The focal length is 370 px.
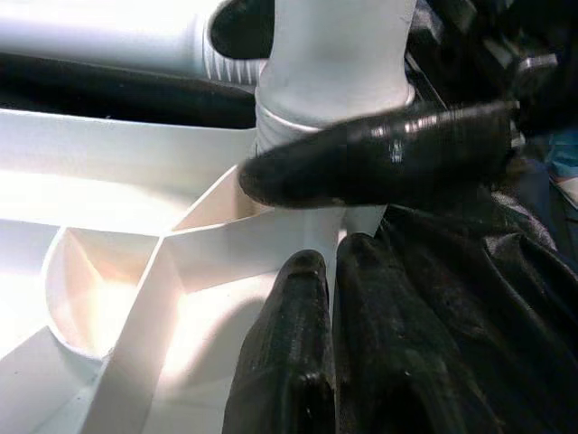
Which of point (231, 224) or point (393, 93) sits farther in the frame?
point (231, 224)

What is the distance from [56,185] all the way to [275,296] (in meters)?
0.18

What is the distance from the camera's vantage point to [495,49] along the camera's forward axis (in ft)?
0.30

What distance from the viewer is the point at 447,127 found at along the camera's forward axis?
0.256 ft

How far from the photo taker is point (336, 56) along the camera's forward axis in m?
0.08

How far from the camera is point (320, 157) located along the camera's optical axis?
0.08 meters

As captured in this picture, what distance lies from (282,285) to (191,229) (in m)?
0.06

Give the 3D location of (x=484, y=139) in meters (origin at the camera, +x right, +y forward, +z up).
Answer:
(0.041, 0.077, 0.016)

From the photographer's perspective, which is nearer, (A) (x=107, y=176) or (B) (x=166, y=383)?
(B) (x=166, y=383)

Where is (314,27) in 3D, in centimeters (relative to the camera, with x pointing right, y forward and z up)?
(0.5, 7.4, 3.7)

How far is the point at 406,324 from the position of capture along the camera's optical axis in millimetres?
61

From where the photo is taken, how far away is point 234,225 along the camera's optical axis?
5.04 inches

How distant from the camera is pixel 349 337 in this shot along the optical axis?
67mm

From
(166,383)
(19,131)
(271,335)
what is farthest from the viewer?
(19,131)

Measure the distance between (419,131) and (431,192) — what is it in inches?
0.60

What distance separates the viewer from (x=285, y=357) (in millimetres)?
57

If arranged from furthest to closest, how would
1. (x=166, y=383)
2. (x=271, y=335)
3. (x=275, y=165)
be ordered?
(x=166, y=383) → (x=275, y=165) → (x=271, y=335)

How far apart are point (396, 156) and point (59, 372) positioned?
11.8 cm

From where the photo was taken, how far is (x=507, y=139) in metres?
0.08

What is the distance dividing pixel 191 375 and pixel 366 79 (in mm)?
112

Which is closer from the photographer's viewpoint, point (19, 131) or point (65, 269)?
point (65, 269)

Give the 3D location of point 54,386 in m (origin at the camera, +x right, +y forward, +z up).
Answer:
(-0.074, 0.114, -0.054)
